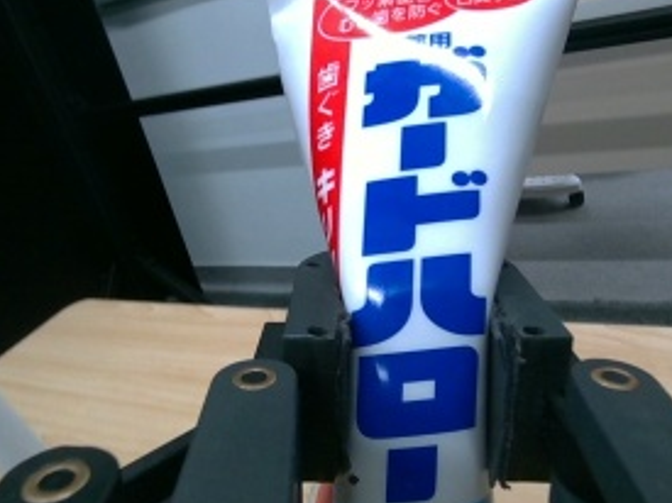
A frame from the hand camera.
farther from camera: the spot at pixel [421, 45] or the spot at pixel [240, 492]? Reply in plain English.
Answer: Depth comparison of the spot at pixel [421, 45] and the spot at pixel [240, 492]: the farther is the spot at pixel [421, 45].
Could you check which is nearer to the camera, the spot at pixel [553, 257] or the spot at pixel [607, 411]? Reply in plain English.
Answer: Comparing the spot at pixel [553, 257] and the spot at pixel [607, 411], the smaller distance from the camera belongs to the spot at pixel [607, 411].
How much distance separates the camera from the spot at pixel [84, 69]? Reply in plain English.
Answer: The image puts the spot at pixel [84, 69] at a depth of 1.344 m.
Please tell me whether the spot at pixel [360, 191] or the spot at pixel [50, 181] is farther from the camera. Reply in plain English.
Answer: Out of the spot at pixel [360, 191] and the spot at pixel [50, 181], the one further from the camera is the spot at pixel [50, 181].
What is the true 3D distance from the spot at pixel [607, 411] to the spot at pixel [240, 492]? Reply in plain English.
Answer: As the crow flies, the spot at pixel [607, 411] to the spot at pixel [240, 492] is 0.044 m.
